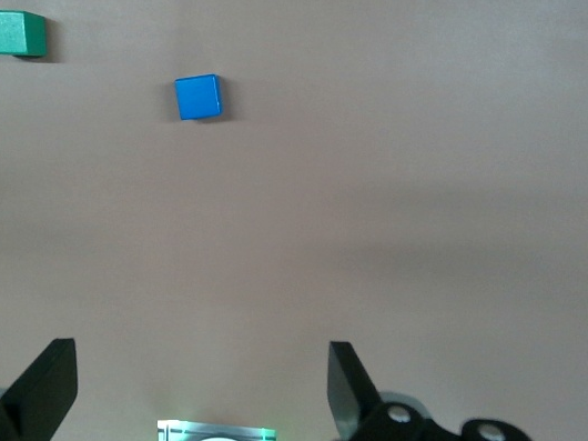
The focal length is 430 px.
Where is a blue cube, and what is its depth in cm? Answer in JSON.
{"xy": [196, 92], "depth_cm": 52.2}
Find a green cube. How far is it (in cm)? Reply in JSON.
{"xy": [14, 32], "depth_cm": 50.8}
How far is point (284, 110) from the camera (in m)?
0.567
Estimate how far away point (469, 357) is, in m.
0.649
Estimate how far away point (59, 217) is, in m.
0.620
